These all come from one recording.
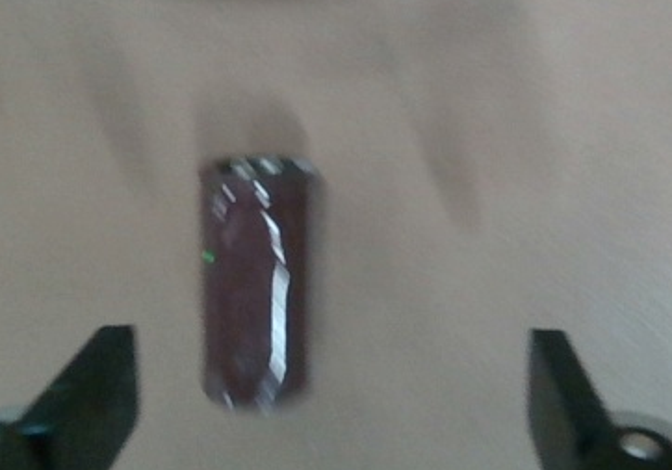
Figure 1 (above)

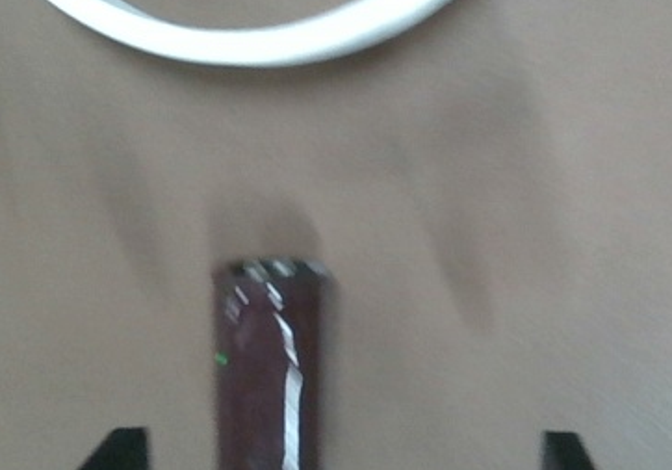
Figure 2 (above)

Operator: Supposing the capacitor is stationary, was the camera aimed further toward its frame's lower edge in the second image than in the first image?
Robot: no
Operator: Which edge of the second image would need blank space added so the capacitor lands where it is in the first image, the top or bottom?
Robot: bottom
